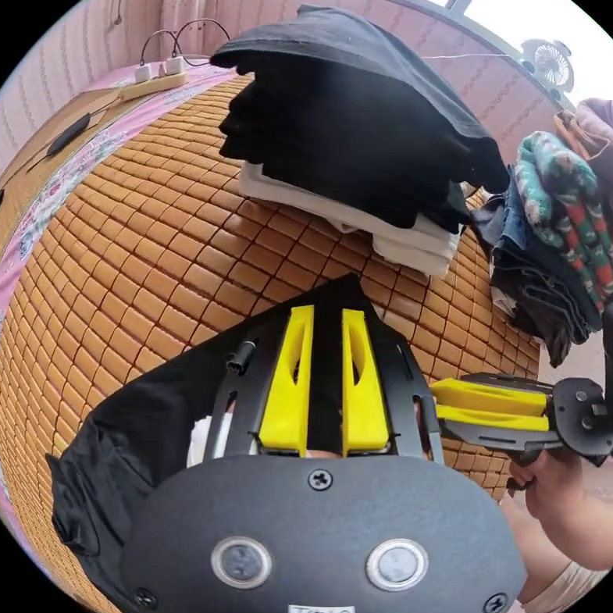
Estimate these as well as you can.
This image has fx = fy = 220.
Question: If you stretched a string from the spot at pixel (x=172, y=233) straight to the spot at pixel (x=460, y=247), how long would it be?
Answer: It comes to 42.5 centimeters.

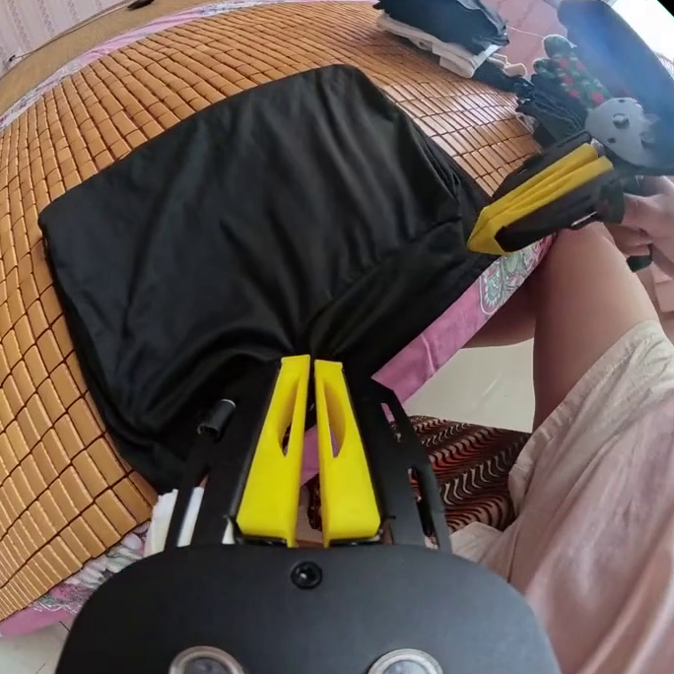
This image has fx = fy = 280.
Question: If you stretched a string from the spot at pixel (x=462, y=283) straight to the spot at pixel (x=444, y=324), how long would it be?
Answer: It comes to 5.2 centimeters.

